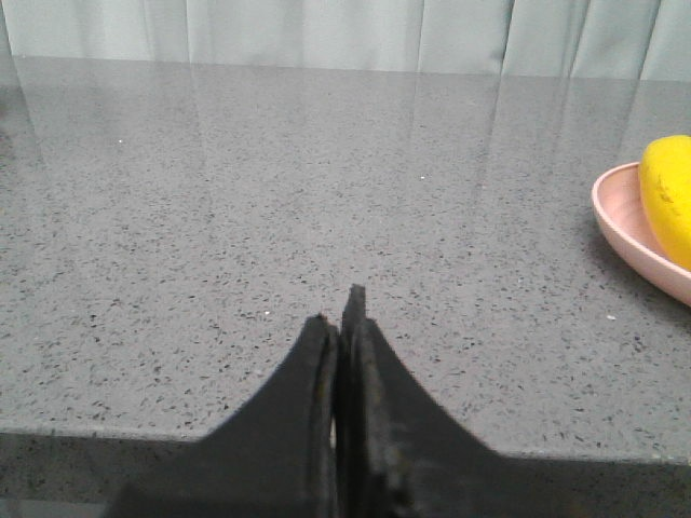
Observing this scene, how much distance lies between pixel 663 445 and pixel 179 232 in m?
0.250

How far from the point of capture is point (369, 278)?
0.268m

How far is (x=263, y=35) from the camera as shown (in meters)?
0.722

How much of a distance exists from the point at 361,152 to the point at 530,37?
411mm

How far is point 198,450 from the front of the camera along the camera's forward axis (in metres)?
0.065

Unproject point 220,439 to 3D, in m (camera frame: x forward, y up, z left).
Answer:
(0.068, -0.026, 0.016)

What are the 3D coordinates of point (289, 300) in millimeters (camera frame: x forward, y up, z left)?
(249, -31, 27)

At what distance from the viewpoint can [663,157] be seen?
31.3cm

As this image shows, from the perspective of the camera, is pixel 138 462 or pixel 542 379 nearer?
pixel 138 462

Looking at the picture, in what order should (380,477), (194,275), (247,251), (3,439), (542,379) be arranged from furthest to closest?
1. (247,251)
2. (194,275)
3. (542,379)
4. (3,439)
5. (380,477)

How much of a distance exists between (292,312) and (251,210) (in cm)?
11.1

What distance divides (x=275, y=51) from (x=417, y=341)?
0.601 m

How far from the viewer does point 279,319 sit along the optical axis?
236 millimetres

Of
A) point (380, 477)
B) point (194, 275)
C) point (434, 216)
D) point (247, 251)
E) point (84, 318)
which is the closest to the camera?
point (380, 477)

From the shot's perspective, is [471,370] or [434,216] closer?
[471,370]

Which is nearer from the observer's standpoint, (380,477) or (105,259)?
(380,477)

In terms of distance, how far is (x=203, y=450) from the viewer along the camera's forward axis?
65mm

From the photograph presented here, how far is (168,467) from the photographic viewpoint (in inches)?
2.40

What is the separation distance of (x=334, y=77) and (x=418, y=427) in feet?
2.155

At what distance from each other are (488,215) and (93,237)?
23.5 cm

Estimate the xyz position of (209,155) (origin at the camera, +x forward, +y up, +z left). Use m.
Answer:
(0.418, 0.062, 0.108)

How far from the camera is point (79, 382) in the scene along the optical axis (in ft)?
0.655

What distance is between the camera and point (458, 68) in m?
0.735
